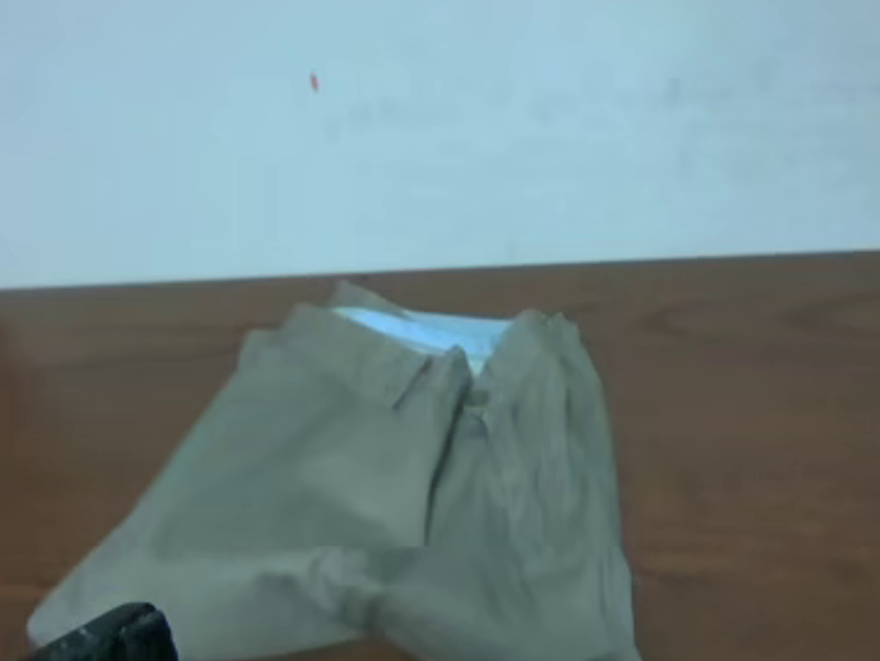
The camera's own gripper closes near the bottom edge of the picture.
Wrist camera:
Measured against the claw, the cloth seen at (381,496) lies left.
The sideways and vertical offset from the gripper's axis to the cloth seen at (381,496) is 87 millimetres left and 176 millimetres down.
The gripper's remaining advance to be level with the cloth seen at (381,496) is 274 millimetres.
